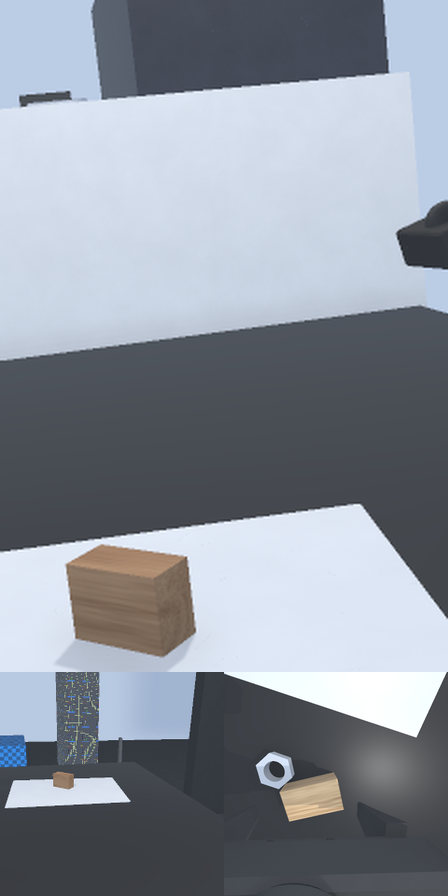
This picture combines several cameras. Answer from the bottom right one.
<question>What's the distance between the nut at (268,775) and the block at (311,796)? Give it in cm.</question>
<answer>6.2 cm.</answer>
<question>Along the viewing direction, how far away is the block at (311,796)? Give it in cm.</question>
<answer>15.6 cm.</answer>
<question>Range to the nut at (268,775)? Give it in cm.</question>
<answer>16.5 cm.</answer>
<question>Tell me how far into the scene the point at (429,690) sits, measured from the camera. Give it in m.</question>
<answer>0.176 m.</answer>
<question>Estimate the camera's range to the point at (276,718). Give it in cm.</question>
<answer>15.8 cm.</answer>
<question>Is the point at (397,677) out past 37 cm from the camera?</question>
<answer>Nope.</answer>
